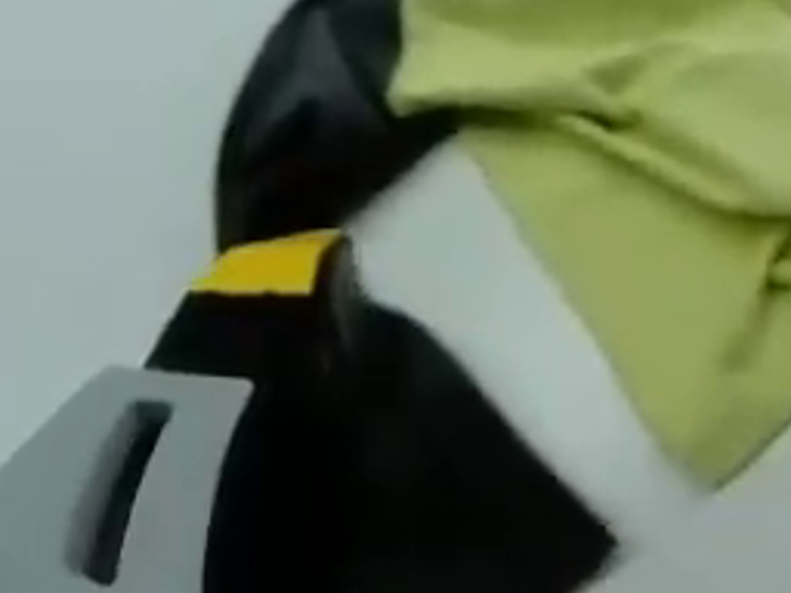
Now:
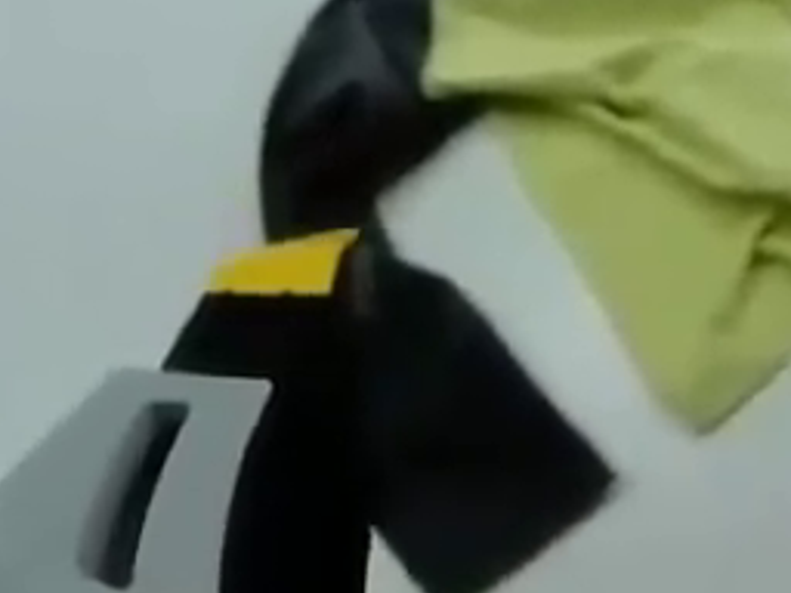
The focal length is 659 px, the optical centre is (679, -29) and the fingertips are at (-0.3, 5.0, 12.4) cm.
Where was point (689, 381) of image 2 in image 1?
[696, 429]
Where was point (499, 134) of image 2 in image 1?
[475, 151]
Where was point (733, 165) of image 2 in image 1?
[738, 181]
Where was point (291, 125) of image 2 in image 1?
[249, 144]
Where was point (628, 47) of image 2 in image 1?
[616, 53]
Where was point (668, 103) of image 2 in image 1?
[662, 113]
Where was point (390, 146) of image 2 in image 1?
[356, 166]
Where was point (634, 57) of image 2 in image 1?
[623, 63]
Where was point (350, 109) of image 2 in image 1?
[311, 128]
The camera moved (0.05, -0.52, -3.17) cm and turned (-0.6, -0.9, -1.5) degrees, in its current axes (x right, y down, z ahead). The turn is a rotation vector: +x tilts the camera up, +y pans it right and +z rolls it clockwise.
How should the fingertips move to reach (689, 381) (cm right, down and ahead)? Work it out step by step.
In image 1: (696, 429)
Lens distortion: too large to triangulate
Estimated depth ≈ 20.7 cm
Right of the camera ≈ 0.3 cm
Down from the camera ≈ 15.0 cm
Offset = (right, down, depth) - fingertips = (0.3, 15.0, 20.7) - (-0.3, 5.0, 12.4) = (0.6, 10.0, 8.3) cm
Between the fingers? no
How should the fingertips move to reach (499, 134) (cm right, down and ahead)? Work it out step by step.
In image 1: (475, 151)
Lens distortion: too large to triangulate
Estimated depth ≈ 29.9 cm
Right of the camera ≈ -8.6 cm
Down from the camera ≈ 7.8 cm
Offset = (right, down, depth) - fingertips = (-8.6, 7.8, 29.9) - (-0.3, 5.0, 12.4) = (-8.3, 2.8, 17.5) cm
Between the fingers? no
